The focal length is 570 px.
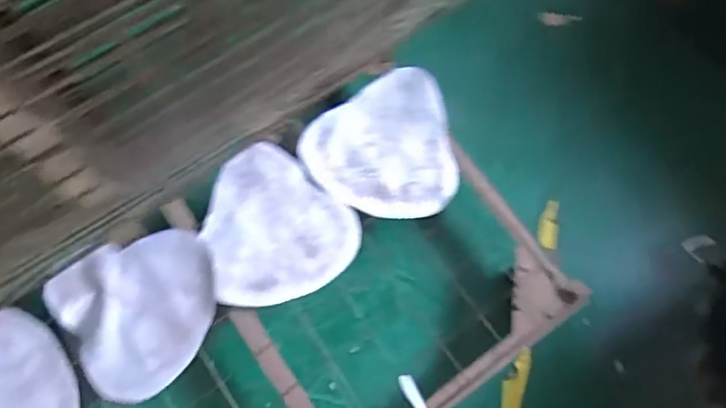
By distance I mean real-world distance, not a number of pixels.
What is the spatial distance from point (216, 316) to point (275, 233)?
0.205 metres

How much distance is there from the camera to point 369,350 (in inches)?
48.58

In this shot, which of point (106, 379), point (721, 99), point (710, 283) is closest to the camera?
point (106, 379)

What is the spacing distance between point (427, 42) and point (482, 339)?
800mm

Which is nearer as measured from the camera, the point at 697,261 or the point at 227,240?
the point at 227,240

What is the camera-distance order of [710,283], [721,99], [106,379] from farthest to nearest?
[721,99] → [710,283] → [106,379]

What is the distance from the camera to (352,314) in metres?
1.207

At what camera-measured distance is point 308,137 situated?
128.3 cm

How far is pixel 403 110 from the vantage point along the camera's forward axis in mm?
1286

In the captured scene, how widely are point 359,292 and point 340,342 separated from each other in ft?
0.373

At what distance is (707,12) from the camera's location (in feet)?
4.786

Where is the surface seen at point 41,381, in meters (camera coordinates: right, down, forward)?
(-0.630, 0.349, 1.109)

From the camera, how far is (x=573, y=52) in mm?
1438

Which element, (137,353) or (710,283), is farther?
(710,283)

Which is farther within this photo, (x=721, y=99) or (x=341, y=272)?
(x=721, y=99)

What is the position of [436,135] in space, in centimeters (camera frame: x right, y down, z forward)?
(16.6, -15.4, 126.9)

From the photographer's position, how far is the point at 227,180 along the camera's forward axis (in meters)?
1.218

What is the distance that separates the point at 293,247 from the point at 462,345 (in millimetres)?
407

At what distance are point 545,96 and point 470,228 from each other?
44.0 centimetres

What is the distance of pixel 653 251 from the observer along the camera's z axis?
1.363 metres

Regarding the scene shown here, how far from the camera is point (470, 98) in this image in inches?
59.86

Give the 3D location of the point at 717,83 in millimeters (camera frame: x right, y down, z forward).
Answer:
(929, -316, 1483)

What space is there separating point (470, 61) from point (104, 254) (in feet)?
3.288
